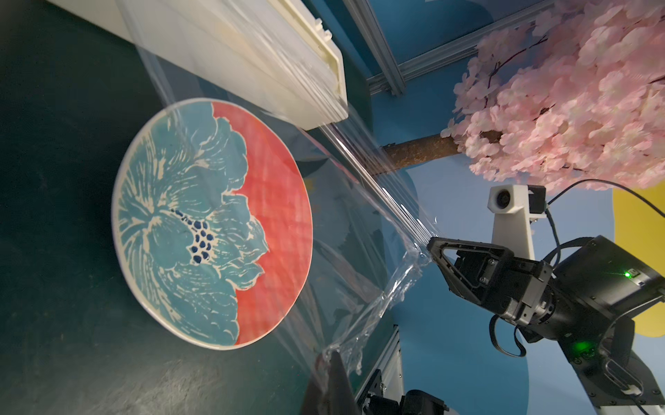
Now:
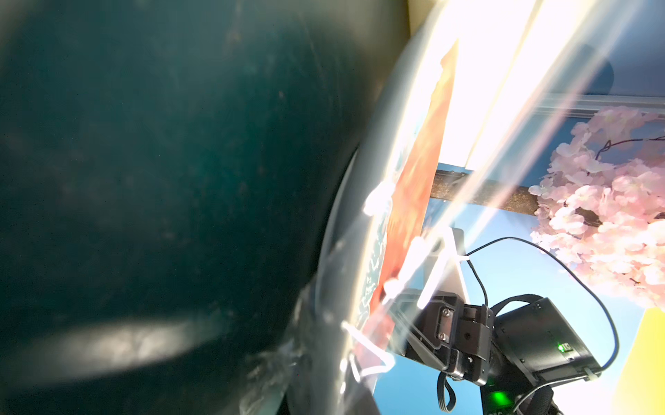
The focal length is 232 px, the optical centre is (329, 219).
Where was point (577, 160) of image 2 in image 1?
[469, 92]
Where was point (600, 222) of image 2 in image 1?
[500, 137]
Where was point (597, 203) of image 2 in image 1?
[492, 122]
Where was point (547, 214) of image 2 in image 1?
[465, 148]
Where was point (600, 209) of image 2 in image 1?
[497, 126]
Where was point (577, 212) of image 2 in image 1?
[481, 136]
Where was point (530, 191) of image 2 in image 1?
[442, 135]
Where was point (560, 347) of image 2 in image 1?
moved
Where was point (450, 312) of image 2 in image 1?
moved
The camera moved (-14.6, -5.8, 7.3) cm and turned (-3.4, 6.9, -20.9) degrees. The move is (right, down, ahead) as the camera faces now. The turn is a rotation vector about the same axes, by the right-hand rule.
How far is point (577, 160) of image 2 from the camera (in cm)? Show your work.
Match in image 1: (469, 92)
Lens distortion: small, but non-square pixels can throw off triangulation
Depth ≈ 41.2 cm
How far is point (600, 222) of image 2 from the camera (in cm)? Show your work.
Match in image 1: (500, 137)
Lens distortion: small
Without the rotation = (500, 137) rotated by (3.4, -6.9, 20.9) degrees = (481, 187)
Disparity in x = 481 - 600 = -119 px
Pixels from centre = 481 - 329 = 152 px
Depth = (focal length · move right - pixels from centre · move ahead) / disparity = (232 · (-14.6) - 152 · 7.3) / (-119) = (-3387.2 - 1109.6) / (-119) = -4496.8 / (-119) = 37.8 cm
